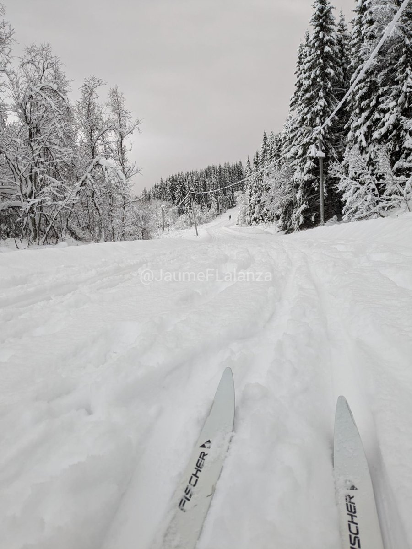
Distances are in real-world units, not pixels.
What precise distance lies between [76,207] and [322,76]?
17728 mm

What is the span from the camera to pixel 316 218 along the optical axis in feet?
61.7

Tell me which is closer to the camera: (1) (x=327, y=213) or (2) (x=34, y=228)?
(2) (x=34, y=228)

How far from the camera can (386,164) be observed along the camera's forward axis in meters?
9.60

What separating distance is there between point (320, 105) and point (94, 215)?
16.1 m

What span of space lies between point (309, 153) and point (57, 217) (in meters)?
15.5

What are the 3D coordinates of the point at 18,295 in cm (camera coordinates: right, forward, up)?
(-262, 340, -29)

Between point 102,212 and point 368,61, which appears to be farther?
point 102,212

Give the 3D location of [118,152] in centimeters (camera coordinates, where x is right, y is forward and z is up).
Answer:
(-567, 1586, 793)

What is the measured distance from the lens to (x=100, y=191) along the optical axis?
412 inches

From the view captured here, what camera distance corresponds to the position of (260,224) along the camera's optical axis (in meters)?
38.0

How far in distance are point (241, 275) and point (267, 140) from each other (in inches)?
1651

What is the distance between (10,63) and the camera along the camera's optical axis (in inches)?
343

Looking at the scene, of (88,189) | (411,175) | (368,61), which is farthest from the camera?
(88,189)

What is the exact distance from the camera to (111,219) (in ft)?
51.1

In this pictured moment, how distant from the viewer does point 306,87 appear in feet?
53.8

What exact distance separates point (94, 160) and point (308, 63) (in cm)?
1590

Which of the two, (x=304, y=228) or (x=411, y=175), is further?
(x=304, y=228)

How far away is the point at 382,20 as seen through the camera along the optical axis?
1186 centimetres

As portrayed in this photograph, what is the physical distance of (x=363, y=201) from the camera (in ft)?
39.0

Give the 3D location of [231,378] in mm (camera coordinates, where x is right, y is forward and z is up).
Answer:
(180, 1729, -735)

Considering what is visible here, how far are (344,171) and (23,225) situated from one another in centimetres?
1491

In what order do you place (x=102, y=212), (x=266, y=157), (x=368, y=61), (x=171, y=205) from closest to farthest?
(x=368, y=61) → (x=102, y=212) → (x=266, y=157) → (x=171, y=205)
